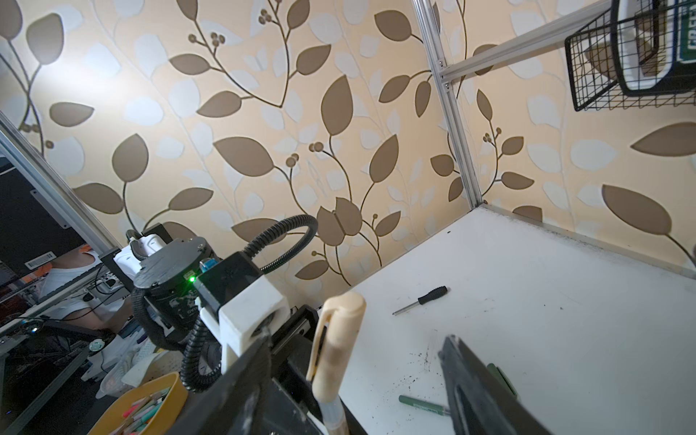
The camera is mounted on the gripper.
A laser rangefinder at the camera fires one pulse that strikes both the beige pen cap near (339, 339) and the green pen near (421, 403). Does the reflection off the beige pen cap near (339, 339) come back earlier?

yes

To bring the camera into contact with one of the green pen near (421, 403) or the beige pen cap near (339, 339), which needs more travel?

the green pen

